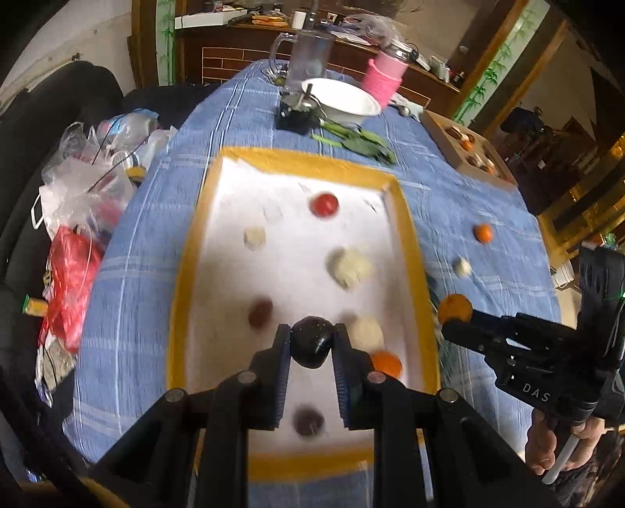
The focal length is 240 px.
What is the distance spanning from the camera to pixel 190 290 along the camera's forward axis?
0.195 m

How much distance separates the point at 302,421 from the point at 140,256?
8.70 inches

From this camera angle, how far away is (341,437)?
0.181m

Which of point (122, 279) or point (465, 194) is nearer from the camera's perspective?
point (122, 279)

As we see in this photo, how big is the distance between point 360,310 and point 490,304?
0.769ft

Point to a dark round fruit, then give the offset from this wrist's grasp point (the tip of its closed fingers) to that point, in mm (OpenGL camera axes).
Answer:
(311, 346), offset (1, -1, 24)

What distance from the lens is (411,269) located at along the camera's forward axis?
0.826 ft

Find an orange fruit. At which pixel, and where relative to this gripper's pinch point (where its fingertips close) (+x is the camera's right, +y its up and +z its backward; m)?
(386,364), offset (0.068, -0.050, -0.065)

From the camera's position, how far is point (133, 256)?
194mm

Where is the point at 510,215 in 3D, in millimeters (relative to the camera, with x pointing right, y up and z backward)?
(487, 129, -424)

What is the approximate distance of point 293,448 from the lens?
16.8cm

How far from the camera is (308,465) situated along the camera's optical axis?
0.478 feet

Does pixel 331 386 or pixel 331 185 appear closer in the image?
pixel 331 386

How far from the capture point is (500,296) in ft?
1.013

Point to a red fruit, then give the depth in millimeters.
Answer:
(324, 204), 259 millimeters

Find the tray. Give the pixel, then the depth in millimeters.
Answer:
(301, 166), 276 millimeters

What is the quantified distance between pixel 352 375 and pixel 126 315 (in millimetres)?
206

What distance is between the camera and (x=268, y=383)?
2.93 inches

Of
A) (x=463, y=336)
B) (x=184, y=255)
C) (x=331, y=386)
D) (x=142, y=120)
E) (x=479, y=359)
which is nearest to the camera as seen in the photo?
(x=463, y=336)

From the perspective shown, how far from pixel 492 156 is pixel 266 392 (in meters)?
0.854

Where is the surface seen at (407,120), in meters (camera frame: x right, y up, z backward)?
(0.240, 0.369, -0.477)
